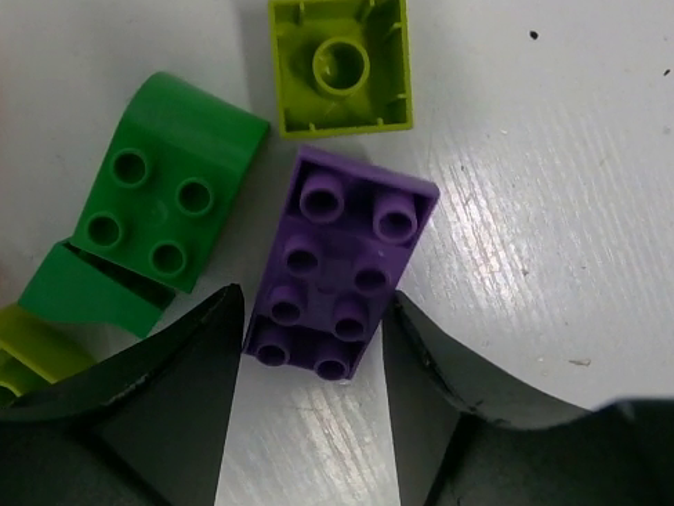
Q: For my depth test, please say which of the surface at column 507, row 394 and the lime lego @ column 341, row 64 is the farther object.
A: It would be the lime lego @ column 341, row 64.
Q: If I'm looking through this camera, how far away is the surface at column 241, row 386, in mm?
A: Somewhere near 158mm.
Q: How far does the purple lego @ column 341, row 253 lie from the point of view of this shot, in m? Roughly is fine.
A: About 0.13m from the camera.
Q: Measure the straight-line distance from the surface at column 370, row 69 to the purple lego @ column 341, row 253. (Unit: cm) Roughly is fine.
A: 4cm
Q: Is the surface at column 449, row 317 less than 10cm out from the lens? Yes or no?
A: No.
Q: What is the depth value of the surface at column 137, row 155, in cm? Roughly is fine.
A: Somewhere near 12cm.
